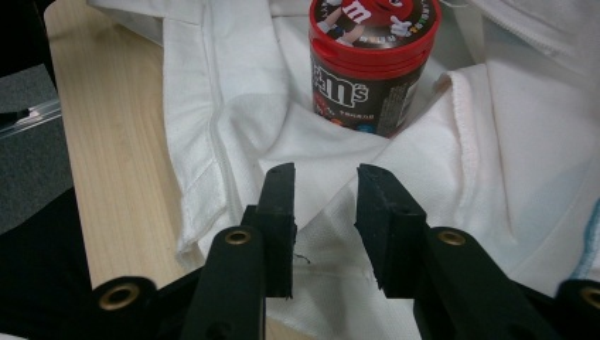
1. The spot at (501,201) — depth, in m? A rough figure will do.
0.14
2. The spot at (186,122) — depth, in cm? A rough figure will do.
18
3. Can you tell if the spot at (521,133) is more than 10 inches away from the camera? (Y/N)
N
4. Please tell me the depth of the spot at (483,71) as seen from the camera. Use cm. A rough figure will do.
17
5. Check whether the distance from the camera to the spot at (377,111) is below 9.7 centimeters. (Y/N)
N
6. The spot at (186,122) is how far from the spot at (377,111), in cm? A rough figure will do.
11
